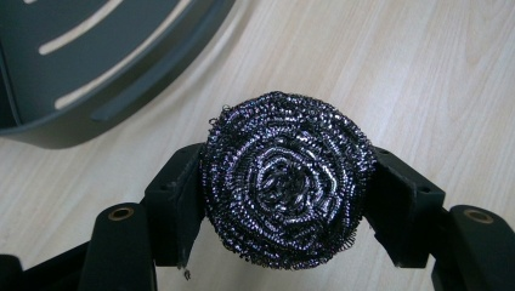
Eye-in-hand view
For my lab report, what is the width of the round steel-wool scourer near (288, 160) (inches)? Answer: 2.1 in
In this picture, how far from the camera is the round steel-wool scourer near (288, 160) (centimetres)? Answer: 8.0 cm
